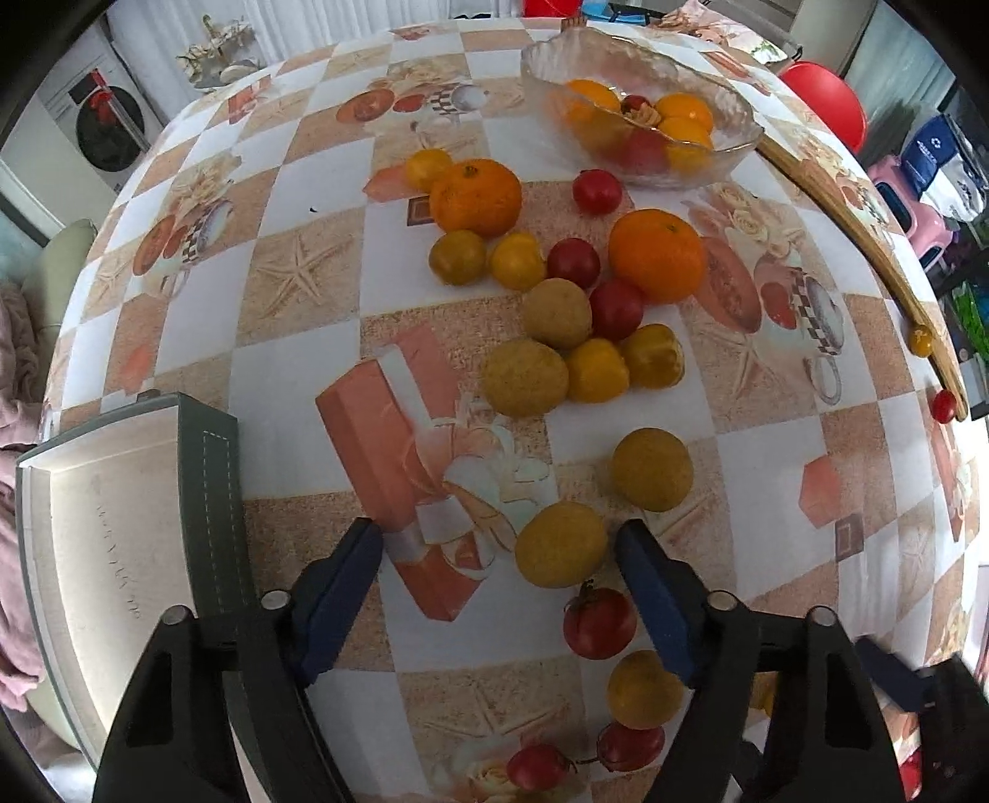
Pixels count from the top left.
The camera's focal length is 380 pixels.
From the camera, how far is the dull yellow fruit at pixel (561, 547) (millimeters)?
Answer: 100 millimeters.
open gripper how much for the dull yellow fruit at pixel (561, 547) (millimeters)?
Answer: 27 millimeters.
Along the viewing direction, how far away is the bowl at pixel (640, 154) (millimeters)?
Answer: 122 millimeters.
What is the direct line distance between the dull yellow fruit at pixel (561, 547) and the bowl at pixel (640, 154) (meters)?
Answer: 0.153 meters.
